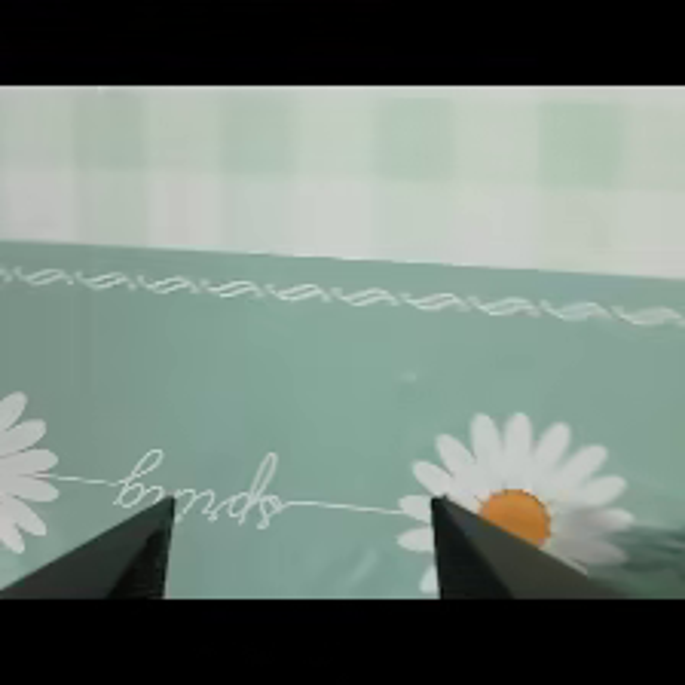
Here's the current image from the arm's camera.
> i need the depth for the spot at pixel (454, 163)
35.8 cm, roughly.
> If I'm looking through this camera, how far away is the spot at pixel (469, 261)?
Depth: 36.4 cm.
> How far are the spot at pixel (435, 227) and the spot at pixel (203, 487) from each other?
Estimated: 19.2 cm.
> Next, the distance between the spot at pixel (56, 285) and the spot at pixel (362, 292).
It's about 16.9 cm.
> What's the distance from my viewpoint to the spot at pixel (84, 558)?
I'd estimate 14.9 cm.
> What distance separates the spot at pixel (362, 292) from the camera?
Roughly 37.2 cm from the viewpoint.
> The spot at pixel (435, 227) — depth?
About 36.3 cm from the camera.
> Estimate, in the real 3D scene, the distance from the spot at pixel (469, 261) to the spot at pixel (454, 163).
~5.0 cm
